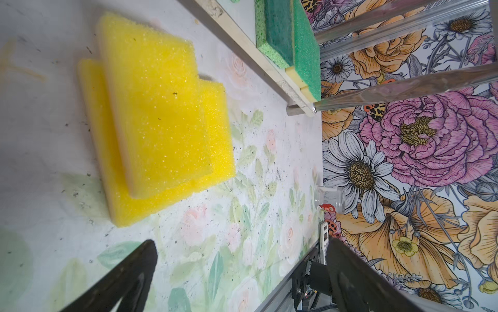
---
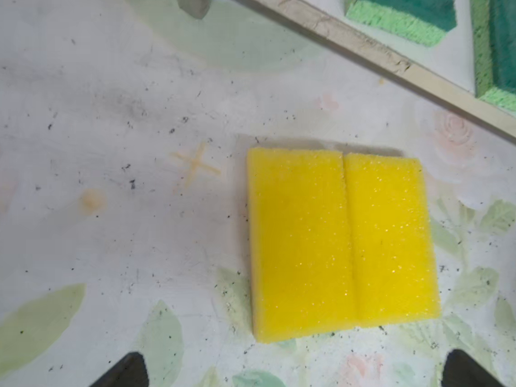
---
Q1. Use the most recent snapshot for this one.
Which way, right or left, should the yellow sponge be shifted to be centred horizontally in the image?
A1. left

